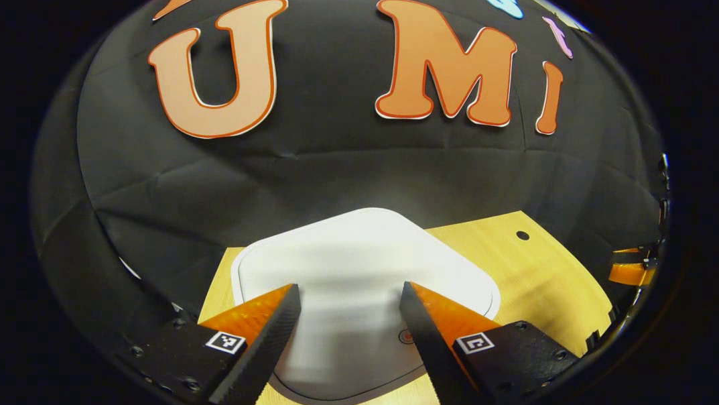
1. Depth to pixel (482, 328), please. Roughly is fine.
Approximately 3 inches
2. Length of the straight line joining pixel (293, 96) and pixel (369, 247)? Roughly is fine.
Approximately 12 inches
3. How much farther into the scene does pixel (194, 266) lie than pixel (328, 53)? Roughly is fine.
Approximately 11 inches
